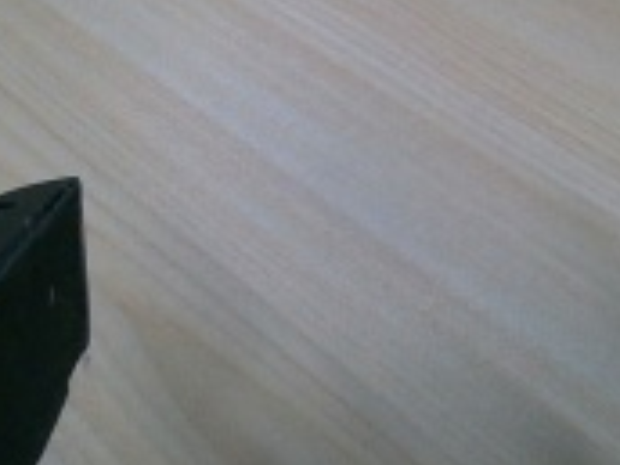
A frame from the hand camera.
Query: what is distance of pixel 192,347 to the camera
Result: Roughly 13.7 centimeters.
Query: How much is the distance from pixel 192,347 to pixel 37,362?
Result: The distance is about 5.4 centimeters.
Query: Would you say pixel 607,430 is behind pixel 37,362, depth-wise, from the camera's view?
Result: yes
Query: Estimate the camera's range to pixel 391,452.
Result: It's 12.6 centimeters away.
